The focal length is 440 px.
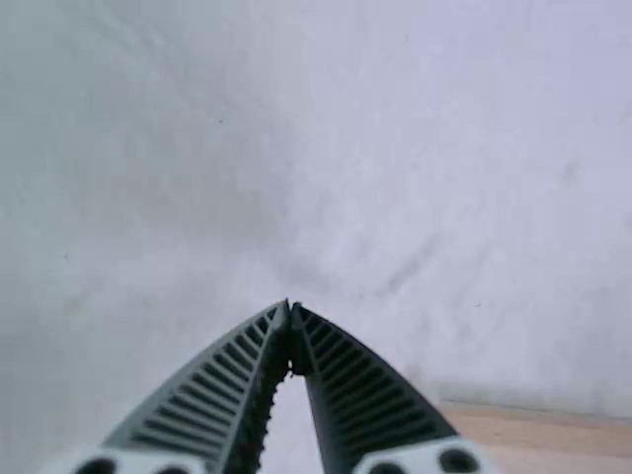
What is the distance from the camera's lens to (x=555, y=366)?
15.9 cm

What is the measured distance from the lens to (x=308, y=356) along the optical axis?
0.344 feet

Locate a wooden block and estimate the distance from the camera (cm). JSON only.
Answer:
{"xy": [538, 438], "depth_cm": 16.0}

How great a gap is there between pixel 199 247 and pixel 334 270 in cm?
4.4

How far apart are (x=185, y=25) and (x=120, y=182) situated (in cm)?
5.2

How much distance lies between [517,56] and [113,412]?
0.177 meters

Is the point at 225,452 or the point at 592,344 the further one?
the point at 592,344

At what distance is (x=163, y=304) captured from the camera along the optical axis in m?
0.144

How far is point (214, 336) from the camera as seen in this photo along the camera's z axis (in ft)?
0.480

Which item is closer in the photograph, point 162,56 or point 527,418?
point 162,56

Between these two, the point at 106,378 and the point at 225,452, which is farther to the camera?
the point at 106,378

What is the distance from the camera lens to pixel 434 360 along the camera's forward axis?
155 millimetres

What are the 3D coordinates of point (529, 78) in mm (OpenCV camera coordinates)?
(71, -53, 150)

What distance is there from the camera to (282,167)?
144 mm

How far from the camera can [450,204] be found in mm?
151

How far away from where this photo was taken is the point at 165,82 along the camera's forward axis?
0.139 metres

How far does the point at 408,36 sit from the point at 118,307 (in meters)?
0.127

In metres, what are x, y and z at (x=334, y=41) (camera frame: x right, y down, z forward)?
(0.006, -0.062, 0.143)
